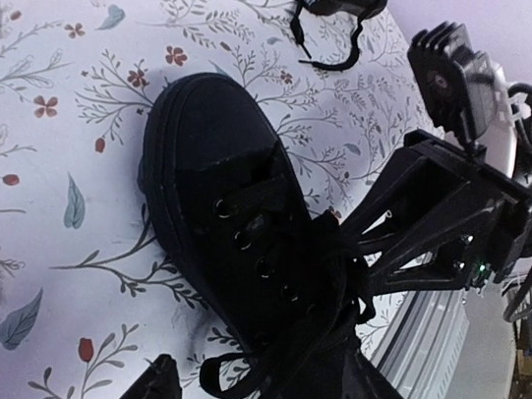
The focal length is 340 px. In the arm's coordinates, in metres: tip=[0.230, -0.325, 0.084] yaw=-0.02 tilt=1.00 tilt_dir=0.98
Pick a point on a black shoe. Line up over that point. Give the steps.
Black shoe: at (275, 269)
Where the gripper would land: (159, 346)
Error right in the picture ≈ 0.033 m
Error up in the picture ≈ 0.038 m
Picture right, in the arm's axes = (cos(yaw), sin(yaw)) = (cos(-0.02), sin(-0.02)) = (1.000, -0.020)
Picture up, in the arm's axes = (-sin(yaw), cos(yaw)) = (0.020, 1.000)
Move = error right × picture right + error up × picture up = 0.033 × (1.000, -0.020) + 0.038 × (0.020, 1.000) = (0.034, 0.037) m
Goal = tip + move = (0.230, -0.325) + (0.034, 0.037) = (0.264, -0.288) m
Distance to move = √(0.034² + 0.037²) = 0.050 m
Lined up before moving (within 0.02 m)? 0.050 ≥ 0.02, so no
